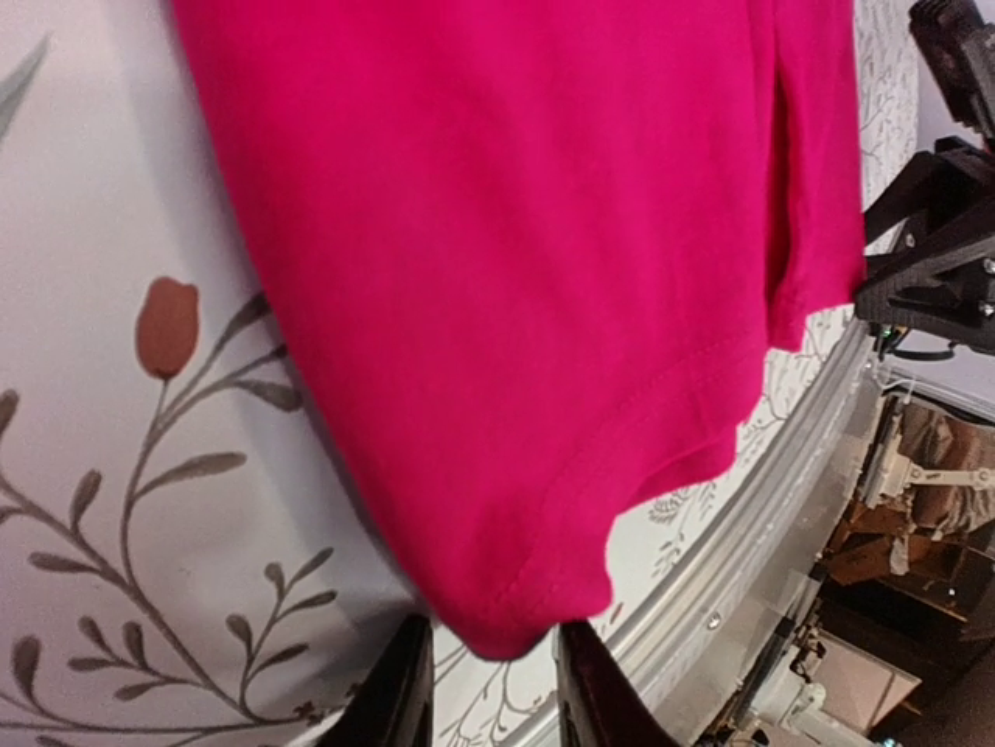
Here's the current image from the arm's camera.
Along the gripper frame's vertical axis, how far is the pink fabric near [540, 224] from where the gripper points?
7.3 centimeters up.
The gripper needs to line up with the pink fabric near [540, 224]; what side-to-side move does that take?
0.7 centimeters to the right.
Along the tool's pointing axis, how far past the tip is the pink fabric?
1.5 centimeters.
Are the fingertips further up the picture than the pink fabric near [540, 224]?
No.
